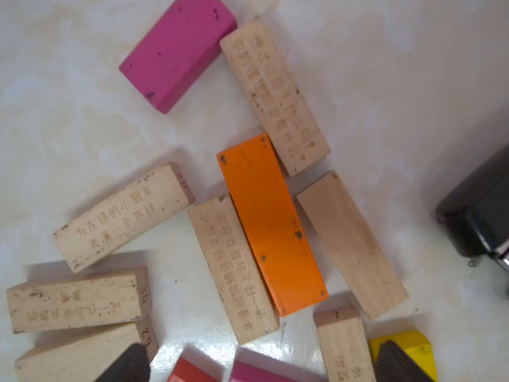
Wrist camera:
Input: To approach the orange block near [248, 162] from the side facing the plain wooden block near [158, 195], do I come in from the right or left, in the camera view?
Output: left
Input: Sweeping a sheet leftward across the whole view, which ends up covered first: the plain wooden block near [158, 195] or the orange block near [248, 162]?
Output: the orange block
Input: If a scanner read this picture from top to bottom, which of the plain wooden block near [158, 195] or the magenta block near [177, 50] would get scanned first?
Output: the magenta block
